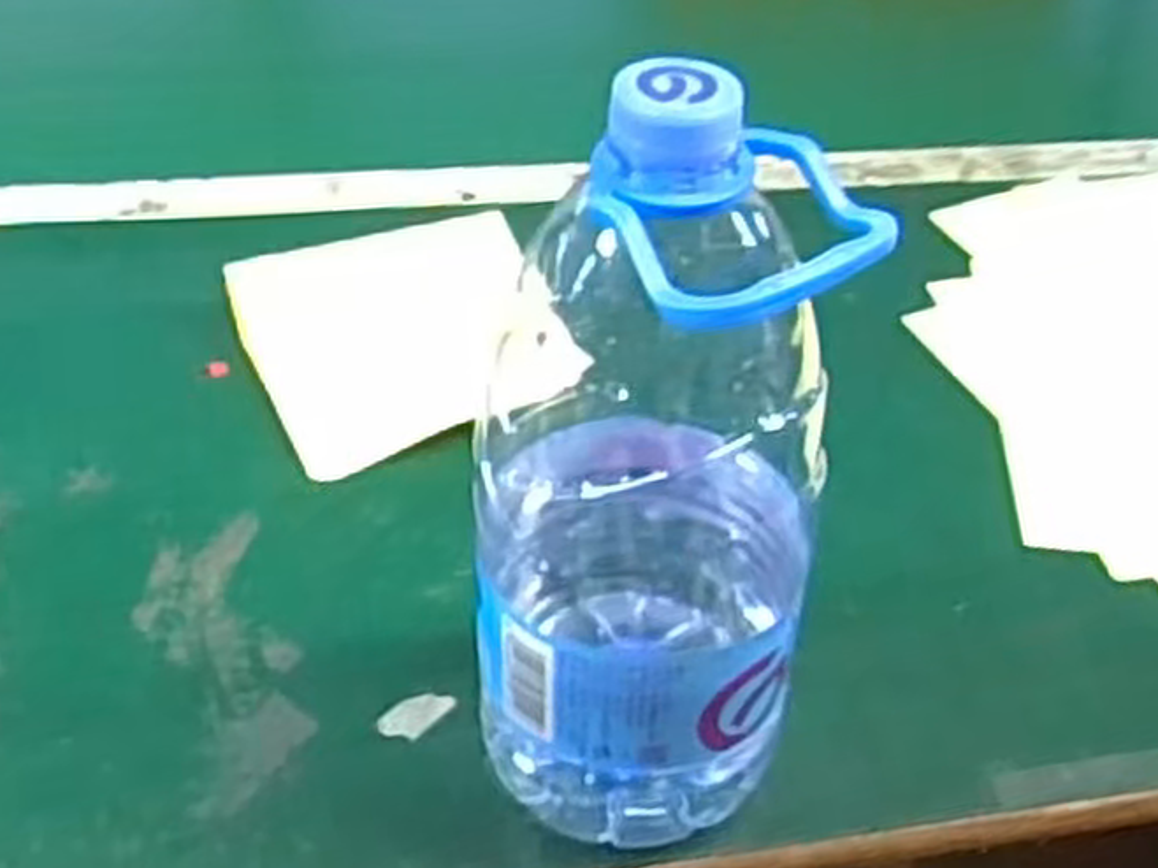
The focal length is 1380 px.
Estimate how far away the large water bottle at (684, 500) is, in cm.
40.8
